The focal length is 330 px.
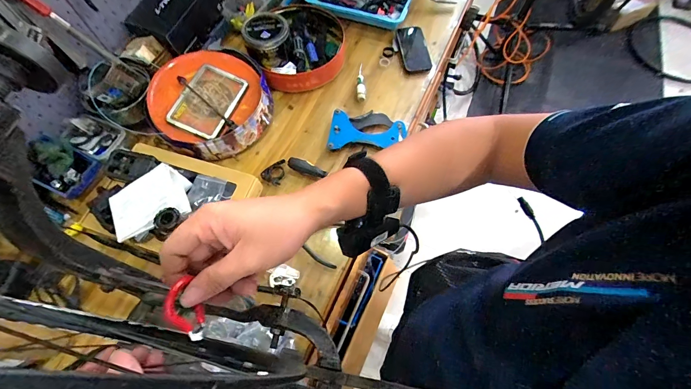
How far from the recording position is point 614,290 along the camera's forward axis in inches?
7.82

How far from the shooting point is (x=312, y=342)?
0.315 m

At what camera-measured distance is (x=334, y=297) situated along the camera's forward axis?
67.4 cm

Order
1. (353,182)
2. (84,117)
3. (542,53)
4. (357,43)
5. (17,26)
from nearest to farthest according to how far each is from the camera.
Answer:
(353,182) < (17,26) < (84,117) < (357,43) < (542,53)

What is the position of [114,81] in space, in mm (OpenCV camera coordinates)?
(-529, -260, 754)

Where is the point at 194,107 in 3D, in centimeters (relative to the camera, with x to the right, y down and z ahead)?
(-36.6, -21.1, 79.9)

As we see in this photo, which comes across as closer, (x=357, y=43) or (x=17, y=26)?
(x=17, y=26)

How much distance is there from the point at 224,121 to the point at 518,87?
6.585ft

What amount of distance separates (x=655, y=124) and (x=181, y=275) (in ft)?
1.267

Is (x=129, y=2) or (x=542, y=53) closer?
(x=129, y=2)

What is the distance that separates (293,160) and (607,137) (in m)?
0.627

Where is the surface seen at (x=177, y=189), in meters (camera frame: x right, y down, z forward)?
(-0.345, -0.009, 0.676)

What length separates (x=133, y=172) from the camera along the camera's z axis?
2.401 feet

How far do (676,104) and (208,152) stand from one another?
789 mm

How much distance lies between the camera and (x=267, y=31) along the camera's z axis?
87.5 cm

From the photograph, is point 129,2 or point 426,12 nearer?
point 129,2

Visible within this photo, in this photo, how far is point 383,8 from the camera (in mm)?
1041

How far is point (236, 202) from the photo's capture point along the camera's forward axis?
27.1cm

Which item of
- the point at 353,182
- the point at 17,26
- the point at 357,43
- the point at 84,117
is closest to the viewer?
the point at 353,182

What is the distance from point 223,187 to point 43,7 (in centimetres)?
48.3

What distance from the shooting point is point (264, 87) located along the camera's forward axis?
860 mm

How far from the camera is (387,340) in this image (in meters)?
1.348

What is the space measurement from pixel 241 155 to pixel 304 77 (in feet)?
0.900
